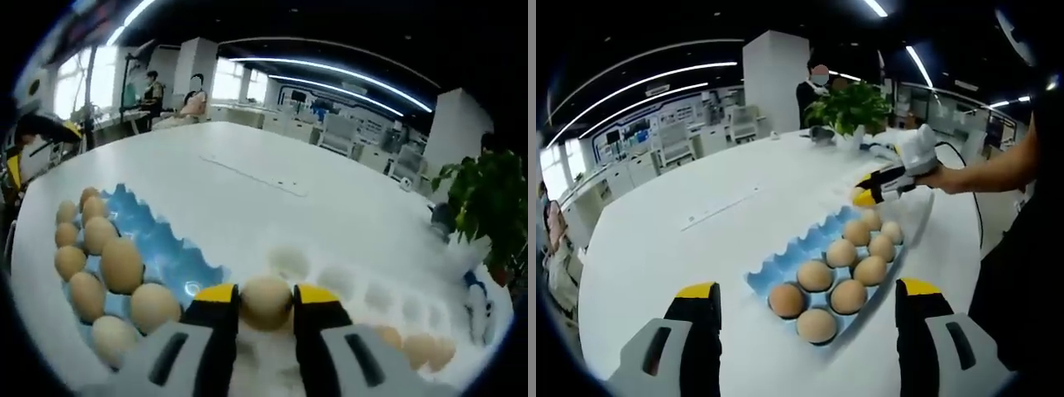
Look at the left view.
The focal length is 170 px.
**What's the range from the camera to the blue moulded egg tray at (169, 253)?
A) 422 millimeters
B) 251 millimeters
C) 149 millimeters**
C

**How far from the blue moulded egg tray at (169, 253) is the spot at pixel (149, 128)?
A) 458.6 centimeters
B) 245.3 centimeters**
B

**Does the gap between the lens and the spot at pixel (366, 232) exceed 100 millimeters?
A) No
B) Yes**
B

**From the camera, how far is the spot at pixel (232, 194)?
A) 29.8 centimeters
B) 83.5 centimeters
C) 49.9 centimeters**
A

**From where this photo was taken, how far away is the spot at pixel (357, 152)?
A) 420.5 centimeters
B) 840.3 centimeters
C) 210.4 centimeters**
C

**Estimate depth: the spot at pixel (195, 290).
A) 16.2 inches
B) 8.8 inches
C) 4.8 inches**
C

